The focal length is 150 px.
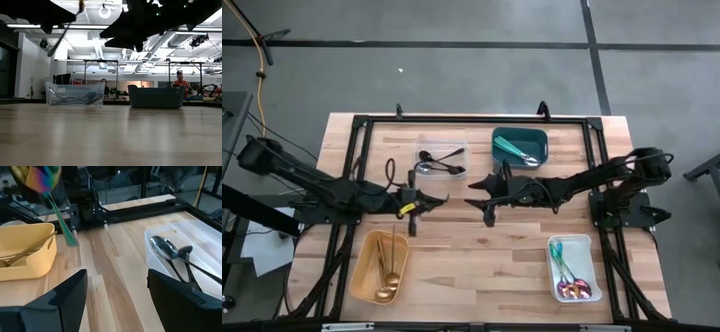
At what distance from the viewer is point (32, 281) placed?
347 millimetres

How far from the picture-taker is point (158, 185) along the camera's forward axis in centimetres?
325.6

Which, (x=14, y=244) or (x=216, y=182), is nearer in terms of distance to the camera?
(x=14, y=244)

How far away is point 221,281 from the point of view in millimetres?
292

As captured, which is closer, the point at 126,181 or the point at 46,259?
the point at 46,259

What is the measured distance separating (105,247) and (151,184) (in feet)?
10.954

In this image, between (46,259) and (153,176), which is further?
(153,176)

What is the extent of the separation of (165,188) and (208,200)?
0.859 meters

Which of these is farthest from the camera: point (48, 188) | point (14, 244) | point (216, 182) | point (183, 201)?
point (216, 182)

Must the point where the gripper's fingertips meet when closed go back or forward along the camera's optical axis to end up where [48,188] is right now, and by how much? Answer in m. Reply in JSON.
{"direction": "forward", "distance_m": 0.042}

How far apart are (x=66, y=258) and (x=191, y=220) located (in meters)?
0.419

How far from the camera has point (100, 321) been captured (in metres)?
0.261

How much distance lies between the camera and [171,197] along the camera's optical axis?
0.648 meters

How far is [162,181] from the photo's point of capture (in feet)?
10.353

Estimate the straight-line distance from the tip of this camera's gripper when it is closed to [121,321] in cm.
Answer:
18.3

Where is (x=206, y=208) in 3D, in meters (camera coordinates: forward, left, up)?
(2.489, -1.558, 0.669)

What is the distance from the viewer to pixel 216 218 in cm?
47.0

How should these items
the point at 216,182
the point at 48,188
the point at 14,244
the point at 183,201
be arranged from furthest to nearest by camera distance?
the point at 216,182
the point at 183,201
the point at 14,244
the point at 48,188

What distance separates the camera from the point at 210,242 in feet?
1.340

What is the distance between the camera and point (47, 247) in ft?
1.129

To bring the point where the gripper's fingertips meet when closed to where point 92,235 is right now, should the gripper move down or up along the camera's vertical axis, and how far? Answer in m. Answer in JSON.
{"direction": "up", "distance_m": 0.063}

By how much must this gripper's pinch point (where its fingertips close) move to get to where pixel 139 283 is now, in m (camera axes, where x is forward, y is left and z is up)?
(0.210, -0.052, -0.055)

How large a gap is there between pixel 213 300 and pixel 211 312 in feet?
0.045

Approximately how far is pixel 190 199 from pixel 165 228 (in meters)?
2.768

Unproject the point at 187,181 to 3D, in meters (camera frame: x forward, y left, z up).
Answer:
(3.174, -1.599, 1.419)

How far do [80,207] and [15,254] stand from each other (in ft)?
0.772

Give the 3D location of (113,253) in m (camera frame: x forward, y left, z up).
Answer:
(0.404, -0.006, -0.013)
